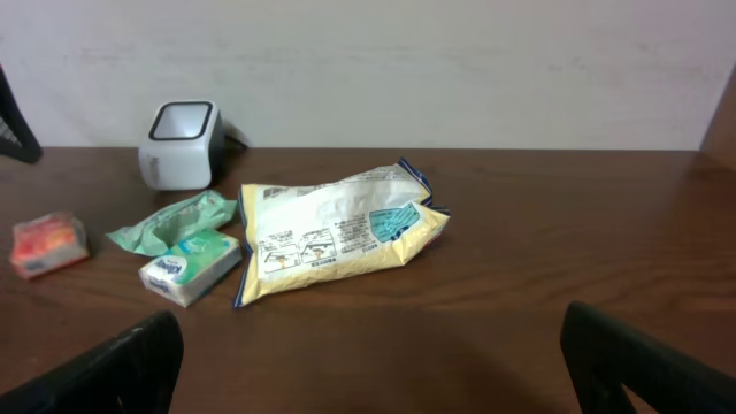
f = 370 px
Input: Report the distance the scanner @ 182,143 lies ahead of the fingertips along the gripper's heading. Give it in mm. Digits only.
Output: 381
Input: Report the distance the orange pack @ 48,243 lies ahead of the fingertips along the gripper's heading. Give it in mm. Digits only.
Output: 226
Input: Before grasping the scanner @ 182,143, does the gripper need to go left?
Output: yes
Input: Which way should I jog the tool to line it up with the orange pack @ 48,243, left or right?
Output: left
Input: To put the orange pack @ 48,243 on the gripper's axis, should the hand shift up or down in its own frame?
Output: down
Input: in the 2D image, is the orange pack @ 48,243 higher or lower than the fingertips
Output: higher
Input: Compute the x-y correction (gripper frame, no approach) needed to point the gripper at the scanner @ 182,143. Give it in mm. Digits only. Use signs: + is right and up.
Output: -231, -51
